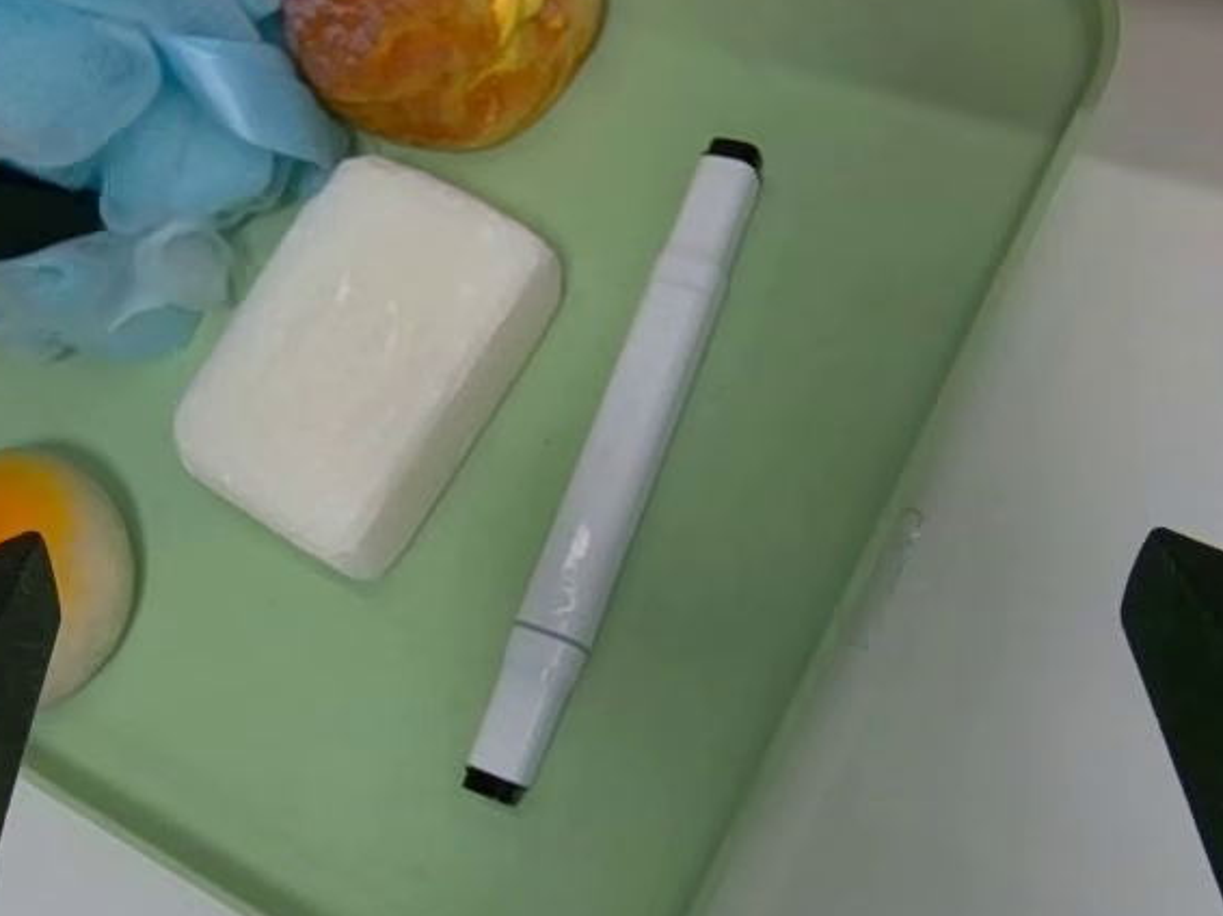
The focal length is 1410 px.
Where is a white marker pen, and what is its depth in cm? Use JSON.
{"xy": [554, 631], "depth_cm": 29.5}
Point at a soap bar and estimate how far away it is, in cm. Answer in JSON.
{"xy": [381, 333], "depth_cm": 31.1}
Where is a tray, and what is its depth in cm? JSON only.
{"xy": [861, 20], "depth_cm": 31.7}
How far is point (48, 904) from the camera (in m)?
0.342
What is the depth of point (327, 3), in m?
0.304
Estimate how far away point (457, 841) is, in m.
0.308
